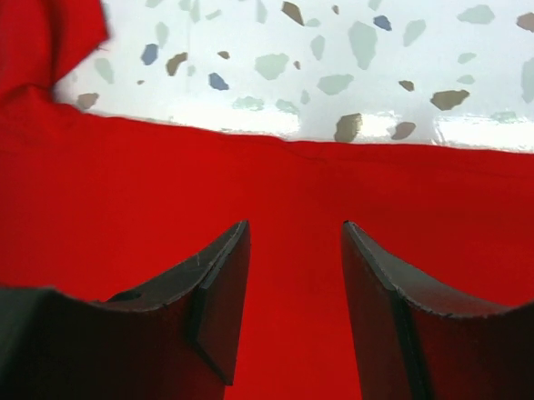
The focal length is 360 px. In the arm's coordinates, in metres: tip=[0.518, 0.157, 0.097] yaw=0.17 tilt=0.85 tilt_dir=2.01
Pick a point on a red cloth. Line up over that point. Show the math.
Red cloth: at (109, 200)
Where the gripper would land: (330, 209)
Gap right in the image ≈ -0.169 m
Gap up in the image ≈ 0.001 m
Image right, in the arm's axes = (cos(yaw), sin(yaw)) = (cos(0.17), sin(0.17)) = (0.986, 0.169)
Image up, in the arm's axes = (-sin(yaw), cos(yaw)) = (-0.169, 0.986)
Move = gap right × image right + gap up × image up = -0.169 × (0.986, 0.169) + 0.001 × (-0.169, 0.986) = (-0.167, -0.028) m
Goal = tip + move = (0.518, 0.157) + (-0.167, -0.028) = (0.351, 0.129) m
Distance to move = √((-0.167)² + (-0.028)²) = 0.169 m
Lined up to begin with (within 0.02 m)? 0.169 ≥ 0.02, so no
